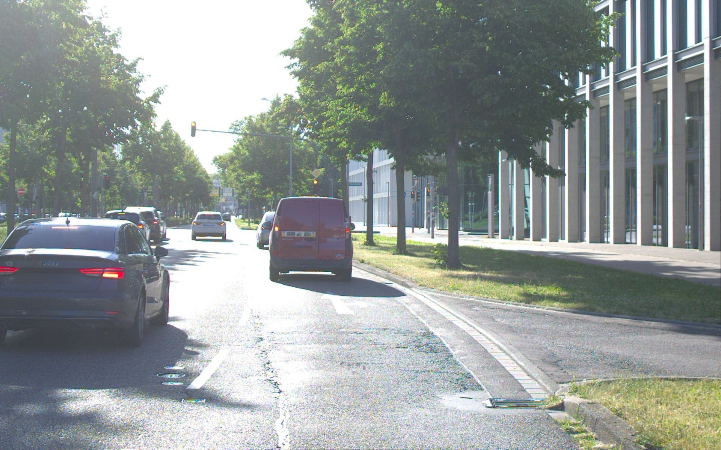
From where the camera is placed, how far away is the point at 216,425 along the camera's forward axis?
9.19m

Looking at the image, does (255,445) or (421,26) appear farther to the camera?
(421,26)

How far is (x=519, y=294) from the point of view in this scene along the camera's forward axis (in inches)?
868

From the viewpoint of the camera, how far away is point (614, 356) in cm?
1399

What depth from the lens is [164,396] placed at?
10665mm

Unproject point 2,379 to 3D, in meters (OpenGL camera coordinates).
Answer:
(-3.15, -1.40, -11.41)

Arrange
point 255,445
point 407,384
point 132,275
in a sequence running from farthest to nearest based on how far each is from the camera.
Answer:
point 132,275, point 407,384, point 255,445

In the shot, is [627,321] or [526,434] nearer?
[526,434]

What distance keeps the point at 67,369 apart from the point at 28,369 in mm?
366

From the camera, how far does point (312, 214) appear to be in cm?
2636

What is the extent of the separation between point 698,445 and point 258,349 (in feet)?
23.3

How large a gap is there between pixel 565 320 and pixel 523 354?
15.0ft

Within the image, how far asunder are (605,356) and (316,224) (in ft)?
42.7

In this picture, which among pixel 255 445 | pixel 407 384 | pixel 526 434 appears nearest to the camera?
pixel 255 445

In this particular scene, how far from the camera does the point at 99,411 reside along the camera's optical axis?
9730 millimetres

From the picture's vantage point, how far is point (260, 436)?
29.1 feet

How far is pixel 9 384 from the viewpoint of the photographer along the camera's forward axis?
11098 mm

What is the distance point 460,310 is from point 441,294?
3.20 m

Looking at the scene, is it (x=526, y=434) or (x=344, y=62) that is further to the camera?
(x=344, y=62)

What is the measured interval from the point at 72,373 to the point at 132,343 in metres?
1.41

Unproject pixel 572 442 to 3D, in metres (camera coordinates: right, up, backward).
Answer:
(1.47, -1.51, -8.80)

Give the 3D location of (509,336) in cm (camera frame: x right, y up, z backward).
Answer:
(185, -141, -1574)

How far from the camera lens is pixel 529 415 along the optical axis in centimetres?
998
